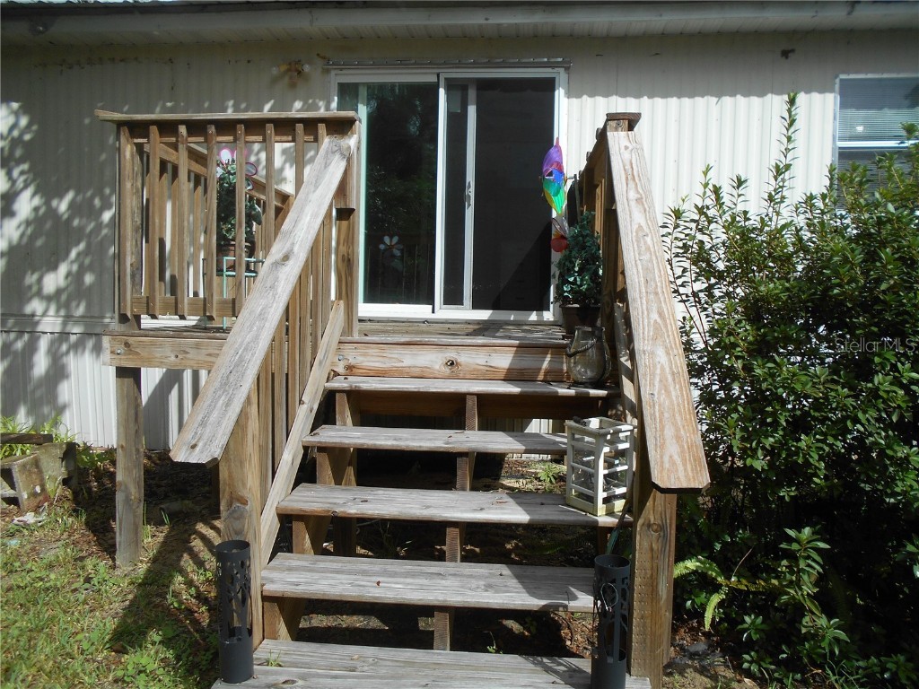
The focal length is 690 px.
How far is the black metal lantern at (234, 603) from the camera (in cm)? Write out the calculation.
Edges: (231, 539), (236, 684)
True span ≈ 42.1 cm
Span in pixels = sqrt((236 - 231)^2 + (684 - 539)^2) = 145 px
Distance = focal length * true span / span in pixels = 690 * 42.1 / 145 = 200.3 cm
